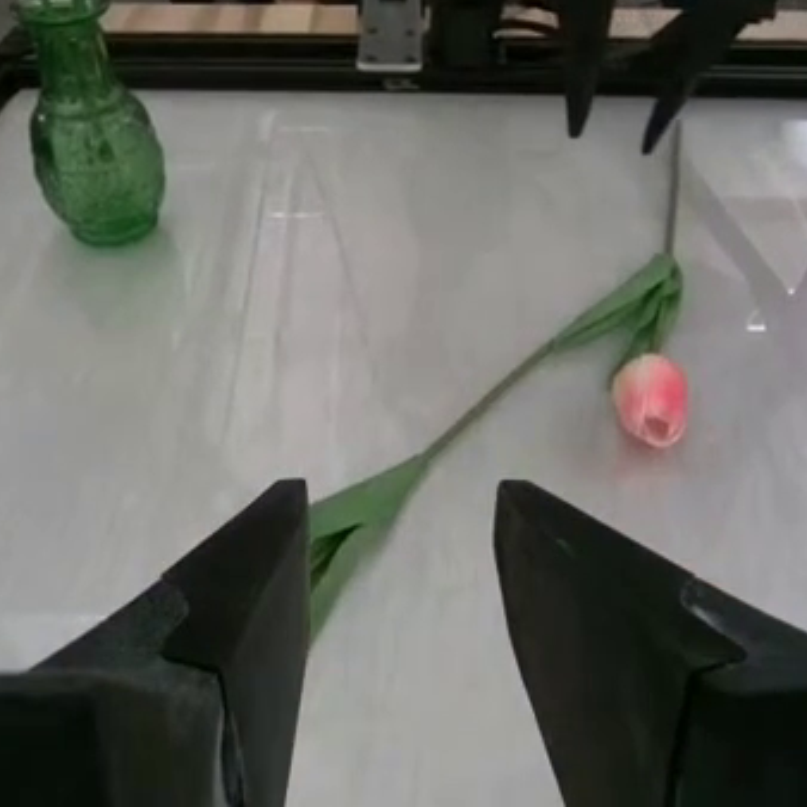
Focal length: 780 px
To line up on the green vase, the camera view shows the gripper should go up.
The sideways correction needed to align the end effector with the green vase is 0.141 m left.
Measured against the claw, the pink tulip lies right.
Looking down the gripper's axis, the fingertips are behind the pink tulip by 0.227 m.
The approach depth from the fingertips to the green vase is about 0.348 m.
